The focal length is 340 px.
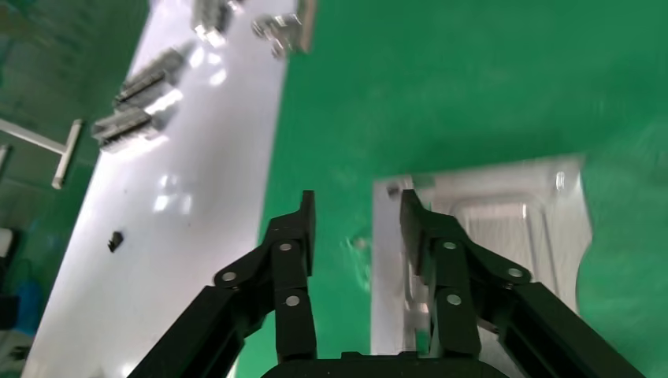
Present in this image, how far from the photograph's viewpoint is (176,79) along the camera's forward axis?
48.0 centimetres

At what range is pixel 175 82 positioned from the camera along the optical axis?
0.479 meters

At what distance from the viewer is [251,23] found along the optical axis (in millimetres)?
455

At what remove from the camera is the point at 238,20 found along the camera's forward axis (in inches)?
18.47

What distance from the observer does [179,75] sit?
18.91 inches

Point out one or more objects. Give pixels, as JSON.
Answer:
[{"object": "plate", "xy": [513, 227]}]

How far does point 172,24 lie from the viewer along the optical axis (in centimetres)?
53.5

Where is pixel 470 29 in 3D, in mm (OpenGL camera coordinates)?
(97, 117, -243)

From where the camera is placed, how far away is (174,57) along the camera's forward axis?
1.603ft

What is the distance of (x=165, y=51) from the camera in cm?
50.6
